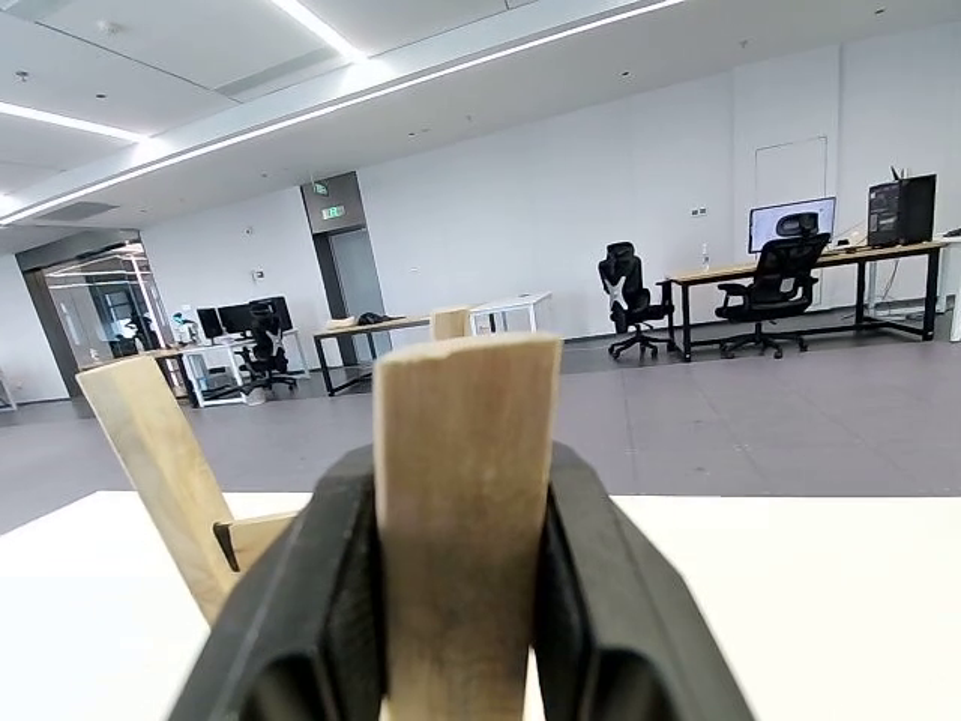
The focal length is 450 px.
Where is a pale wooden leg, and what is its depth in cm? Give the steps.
Pixel: (466, 404)
Endpoints: (379, 527), (541, 527)
Span in the image = 541 - 379 = 162 px
True span ~ 2.3 cm
Depth = focal length * true span / span in the image = 450 * 2.3 / 162 = 6.4 cm
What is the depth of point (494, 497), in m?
0.07
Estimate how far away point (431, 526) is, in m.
0.07
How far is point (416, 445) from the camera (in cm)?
6.2
